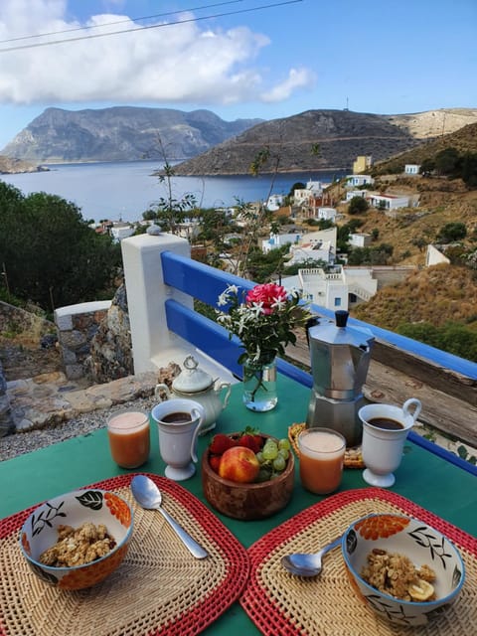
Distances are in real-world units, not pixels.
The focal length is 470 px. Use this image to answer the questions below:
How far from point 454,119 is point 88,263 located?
146 feet

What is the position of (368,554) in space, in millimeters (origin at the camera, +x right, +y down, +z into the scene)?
(208, 379, 747)

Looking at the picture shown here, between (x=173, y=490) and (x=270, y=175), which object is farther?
(x=270, y=175)

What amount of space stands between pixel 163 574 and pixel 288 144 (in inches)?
130

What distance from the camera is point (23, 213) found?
9.12 m

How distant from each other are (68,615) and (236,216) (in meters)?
3.44

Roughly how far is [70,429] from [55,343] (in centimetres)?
266

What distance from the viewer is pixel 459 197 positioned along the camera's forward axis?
33.5 m

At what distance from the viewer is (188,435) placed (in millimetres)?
995

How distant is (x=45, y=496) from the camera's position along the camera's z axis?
3.24 ft

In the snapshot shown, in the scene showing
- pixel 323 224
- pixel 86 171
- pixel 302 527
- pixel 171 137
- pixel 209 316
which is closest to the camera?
pixel 302 527

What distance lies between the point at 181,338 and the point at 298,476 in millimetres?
1770

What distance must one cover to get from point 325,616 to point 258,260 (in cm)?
398

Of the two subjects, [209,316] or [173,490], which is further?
[209,316]

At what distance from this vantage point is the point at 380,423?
39.4 inches

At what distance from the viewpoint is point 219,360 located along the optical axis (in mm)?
2098

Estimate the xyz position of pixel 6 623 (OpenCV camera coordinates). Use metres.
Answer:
(-0.33, 0.44, 0.67)

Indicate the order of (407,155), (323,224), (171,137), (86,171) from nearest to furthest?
(171,137) → (323,224) → (407,155) → (86,171)

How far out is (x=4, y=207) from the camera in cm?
964

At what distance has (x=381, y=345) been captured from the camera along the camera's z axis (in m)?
1.33

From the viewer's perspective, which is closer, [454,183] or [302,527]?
[302,527]

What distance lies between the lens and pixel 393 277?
26.4 m

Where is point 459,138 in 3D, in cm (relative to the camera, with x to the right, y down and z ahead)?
(1734, -1407, 3650)
